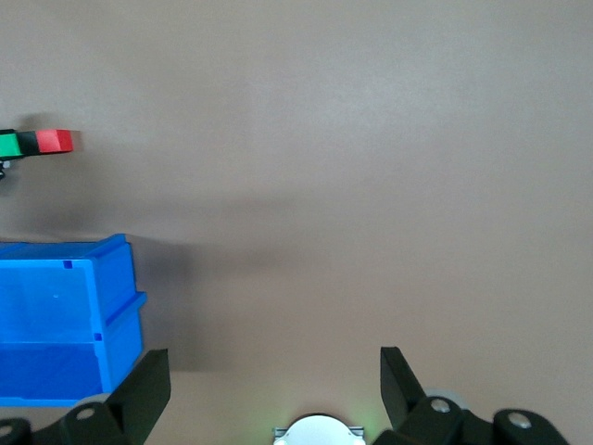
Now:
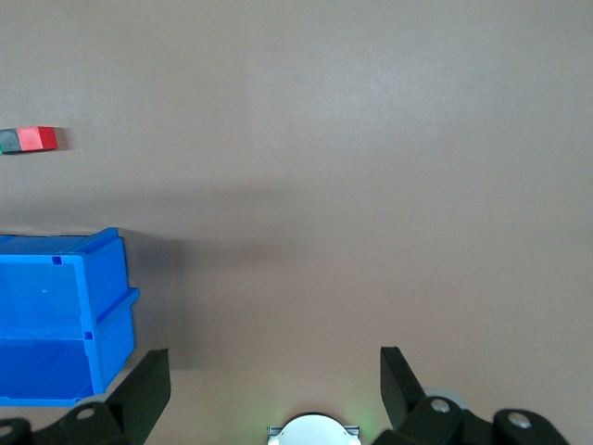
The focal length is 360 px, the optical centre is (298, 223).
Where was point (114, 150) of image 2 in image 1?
[121, 159]
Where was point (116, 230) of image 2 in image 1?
[123, 236]
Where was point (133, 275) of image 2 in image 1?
[141, 280]
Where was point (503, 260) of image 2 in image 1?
[502, 260]
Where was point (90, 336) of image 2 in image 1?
[99, 338]
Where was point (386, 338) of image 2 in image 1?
[388, 340]
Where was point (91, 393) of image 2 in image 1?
[100, 393]
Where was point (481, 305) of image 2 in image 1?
[481, 304]
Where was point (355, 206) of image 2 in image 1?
[354, 208]
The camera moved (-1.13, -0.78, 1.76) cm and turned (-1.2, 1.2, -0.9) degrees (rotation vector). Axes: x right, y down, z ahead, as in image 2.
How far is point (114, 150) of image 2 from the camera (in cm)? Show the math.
In image 1: (121, 159)
Lens distortion: small
Without the rotation = (121, 159) rotated by (1.2, -1.2, 0.9) degrees = (112, 148)
Shift in x = 112 - 114 = -2 px, too small to triangulate
Depth ≈ 60.1 cm
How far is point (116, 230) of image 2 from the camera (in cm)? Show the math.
In image 1: (123, 236)
Lens distortion: small
Without the rotation = (123, 236) rotated by (1.2, -1.2, 0.9) degrees = (114, 226)
Shift in y = 226 - 230 = -4 px, too small to triangulate
Depth ≈ 63.1 cm
